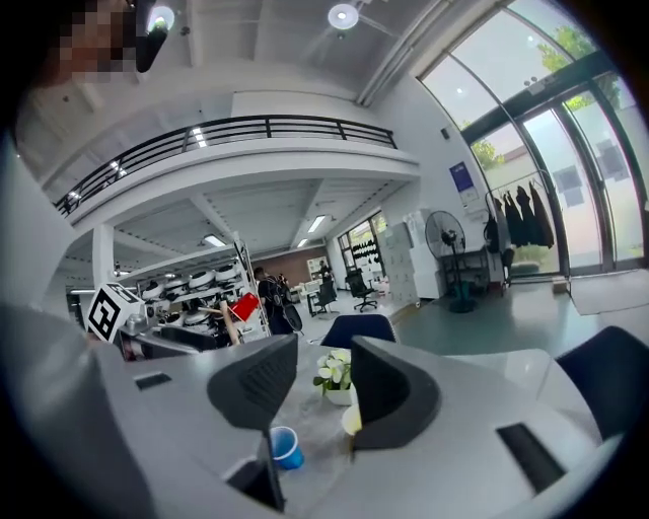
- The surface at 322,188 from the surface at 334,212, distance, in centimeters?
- That's roughly 188.3 cm.
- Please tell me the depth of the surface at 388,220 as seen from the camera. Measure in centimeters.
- Around 369.3 cm.
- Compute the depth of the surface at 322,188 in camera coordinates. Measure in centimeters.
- 251.0 cm from the camera.
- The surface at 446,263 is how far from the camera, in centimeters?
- Somewhere near 236.0 cm.
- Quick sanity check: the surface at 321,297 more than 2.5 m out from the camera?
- Yes.
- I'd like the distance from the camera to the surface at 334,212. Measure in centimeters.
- About 436.7 cm.
